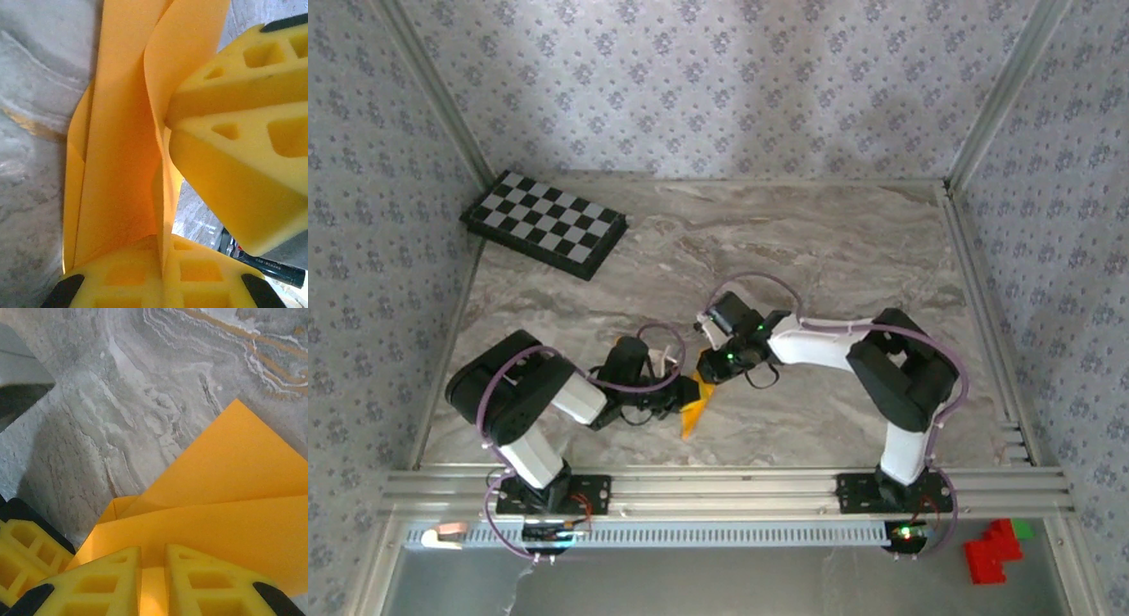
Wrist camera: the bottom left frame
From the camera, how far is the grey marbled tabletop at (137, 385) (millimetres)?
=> 103 mm
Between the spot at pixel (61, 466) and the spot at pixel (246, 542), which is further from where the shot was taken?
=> The spot at pixel (61, 466)
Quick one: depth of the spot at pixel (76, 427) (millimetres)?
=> 117 mm
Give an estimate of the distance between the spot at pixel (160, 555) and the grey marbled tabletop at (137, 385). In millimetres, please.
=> 69 mm
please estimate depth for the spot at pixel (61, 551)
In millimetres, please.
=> 113 mm
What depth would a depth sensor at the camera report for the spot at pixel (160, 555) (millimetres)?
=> 97 mm
